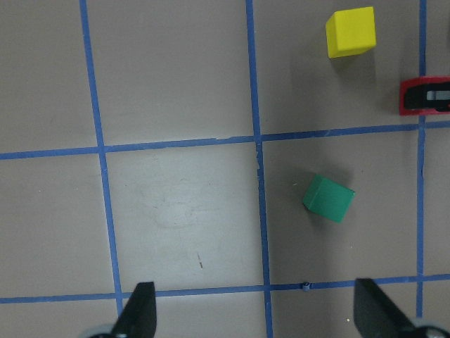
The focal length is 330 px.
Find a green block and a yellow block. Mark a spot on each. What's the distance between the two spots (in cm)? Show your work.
Green block: pixel (327, 198), depth ≈ 44.9 cm
Yellow block: pixel (350, 27), depth ≈ 42.0 cm
Difference across the image ≈ 22.4 cm
Depth difference = 44.9 - 42.0 = 2.9 cm
Distance = sqrt(difference across the image^2 + depth difference^2) = sqrt(22.4^2 + 2.9^2) = 22.6 cm
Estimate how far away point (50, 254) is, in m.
0.528
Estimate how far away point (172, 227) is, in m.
0.516
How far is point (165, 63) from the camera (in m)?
0.481
